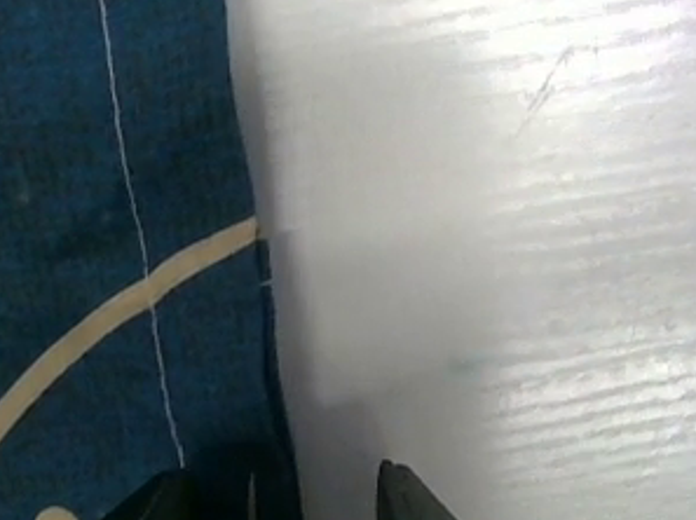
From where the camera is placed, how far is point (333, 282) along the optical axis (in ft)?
0.470

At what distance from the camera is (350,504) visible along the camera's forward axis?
14.9 cm

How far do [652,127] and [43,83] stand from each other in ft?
0.294

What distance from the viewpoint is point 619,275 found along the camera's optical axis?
0.467 ft

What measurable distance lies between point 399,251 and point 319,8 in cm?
3.7

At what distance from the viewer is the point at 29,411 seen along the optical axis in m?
0.146

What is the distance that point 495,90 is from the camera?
139 mm

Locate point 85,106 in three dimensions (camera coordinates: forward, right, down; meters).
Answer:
(0.139, -0.039, -0.023)

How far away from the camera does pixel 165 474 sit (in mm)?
137

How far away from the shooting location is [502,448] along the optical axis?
0.482 feet

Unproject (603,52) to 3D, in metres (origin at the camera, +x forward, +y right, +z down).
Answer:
(0.138, 0.036, -0.029)

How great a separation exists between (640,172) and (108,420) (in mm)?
90

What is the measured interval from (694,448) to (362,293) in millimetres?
58

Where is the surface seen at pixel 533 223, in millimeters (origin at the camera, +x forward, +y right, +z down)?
(142, 28, -5)

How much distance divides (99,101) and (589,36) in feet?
0.235

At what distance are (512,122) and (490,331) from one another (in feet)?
0.103

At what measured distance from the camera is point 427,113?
0.140 metres

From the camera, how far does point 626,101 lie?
0.455ft
